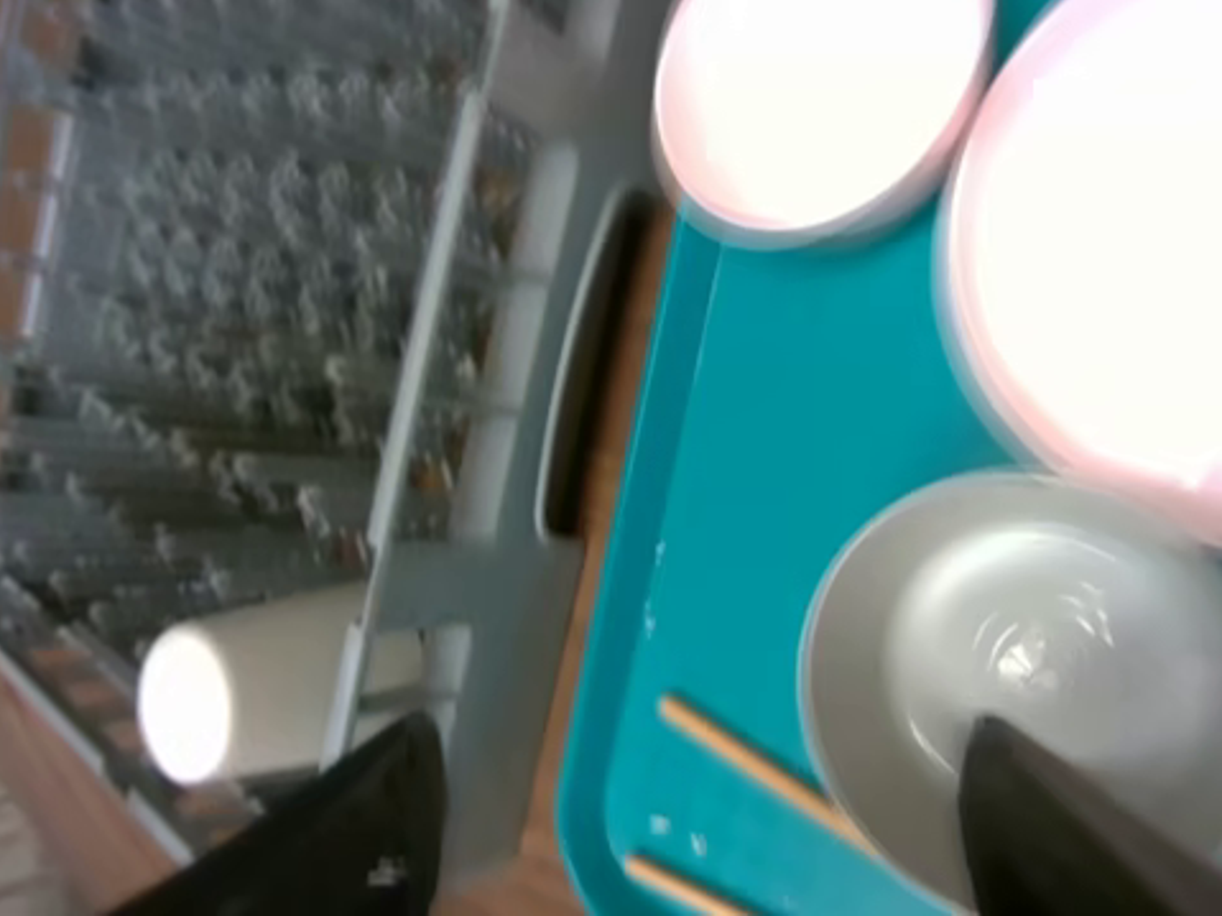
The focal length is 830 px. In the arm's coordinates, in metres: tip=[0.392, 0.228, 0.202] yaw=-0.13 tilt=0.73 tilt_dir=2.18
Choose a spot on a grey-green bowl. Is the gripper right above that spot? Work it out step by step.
Grey-green bowl: pixel (1065, 664)
Spot straight below the gripper: (1021, 614)
Offset right in the picture: about 0.013 m
Offset up in the picture: about -0.014 m
Picture right, in the arm's axes = (cos(yaw), sin(yaw)) = (cos(-0.13), sin(-0.13)) = (0.992, -0.130)
Picture up, in the arm's axes = (-sin(yaw), cos(yaw)) = (0.130, 0.992)
Move = offset right * picture right + offset up * picture up = 0.013 * (0.992, -0.130) + (-0.014) * (0.130, 0.992) = (0.011, -0.016) m
Goal = tip + move = (0.392, 0.228) + (0.011, -0.016) = (0.403, 0.212) m
Length of the move = sqrt(0.011^2 + (-0.016)^2) = 0.019 m
Lined up (within 0.02 m)? 0.019 < 0.02, so yes
